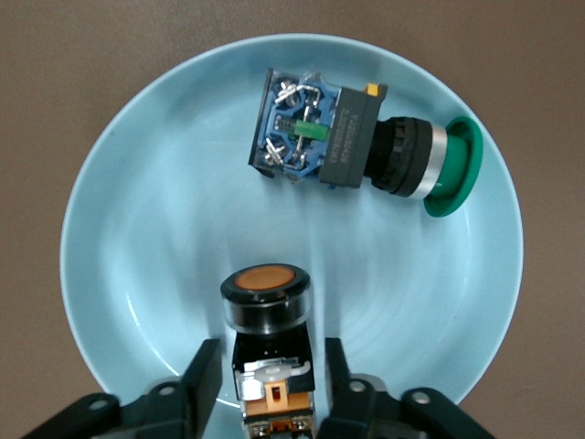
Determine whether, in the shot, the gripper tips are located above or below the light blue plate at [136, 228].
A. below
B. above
A.
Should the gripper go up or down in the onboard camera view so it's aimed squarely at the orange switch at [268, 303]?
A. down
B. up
B.
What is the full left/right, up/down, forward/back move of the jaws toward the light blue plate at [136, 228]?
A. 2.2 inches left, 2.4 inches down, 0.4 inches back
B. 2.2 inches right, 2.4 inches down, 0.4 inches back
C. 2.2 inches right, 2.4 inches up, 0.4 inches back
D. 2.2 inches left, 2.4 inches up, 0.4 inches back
D.
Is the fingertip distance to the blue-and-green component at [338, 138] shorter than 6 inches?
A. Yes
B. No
A.
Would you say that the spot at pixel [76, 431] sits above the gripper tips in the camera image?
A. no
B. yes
A.
